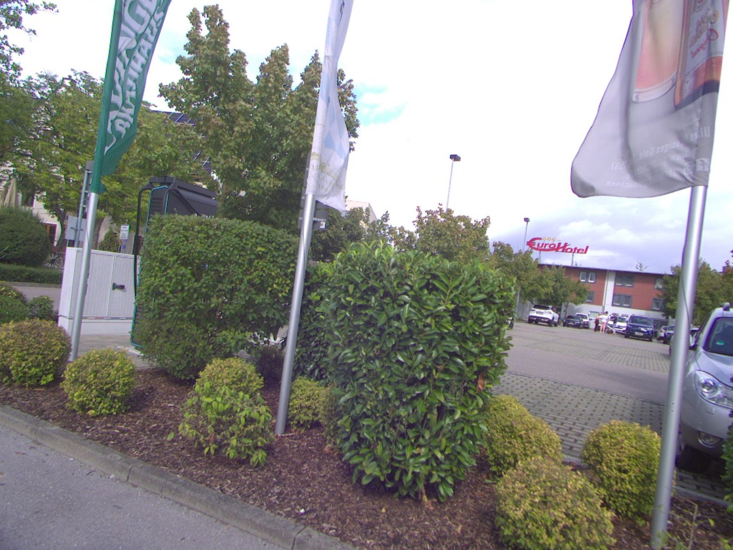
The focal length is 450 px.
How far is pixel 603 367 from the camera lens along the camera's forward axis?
40.3ft

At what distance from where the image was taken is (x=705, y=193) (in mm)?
2978

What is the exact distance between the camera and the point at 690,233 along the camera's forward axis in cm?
296

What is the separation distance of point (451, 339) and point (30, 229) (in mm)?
16291

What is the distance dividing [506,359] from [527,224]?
3695 cm

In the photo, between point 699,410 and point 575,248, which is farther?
point 575,248

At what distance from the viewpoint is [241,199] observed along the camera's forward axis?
39.2ft

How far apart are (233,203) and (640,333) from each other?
31.6 metres

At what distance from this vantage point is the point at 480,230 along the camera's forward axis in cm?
2496

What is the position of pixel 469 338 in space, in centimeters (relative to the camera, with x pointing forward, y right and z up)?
(257, 59, -35)

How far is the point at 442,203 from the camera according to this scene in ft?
69.1

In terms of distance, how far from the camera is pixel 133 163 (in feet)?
35.8

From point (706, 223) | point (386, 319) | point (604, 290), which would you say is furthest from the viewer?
point (604, 290)

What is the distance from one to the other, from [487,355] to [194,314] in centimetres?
310

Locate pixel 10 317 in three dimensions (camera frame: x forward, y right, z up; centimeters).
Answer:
(487, -382, -44)

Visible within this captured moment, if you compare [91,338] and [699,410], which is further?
[91,338]

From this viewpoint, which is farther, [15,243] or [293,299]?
[15,243]

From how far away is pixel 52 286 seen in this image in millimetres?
14656

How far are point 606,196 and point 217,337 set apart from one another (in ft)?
12.8

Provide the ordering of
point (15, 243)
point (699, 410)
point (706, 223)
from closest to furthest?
1. point (706, 223)
2. point (699, 410)
3. point (15, 243)

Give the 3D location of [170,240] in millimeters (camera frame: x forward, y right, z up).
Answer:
(4420, -1903, 318)

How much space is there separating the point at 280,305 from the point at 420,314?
2.74m

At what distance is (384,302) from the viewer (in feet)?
8.59
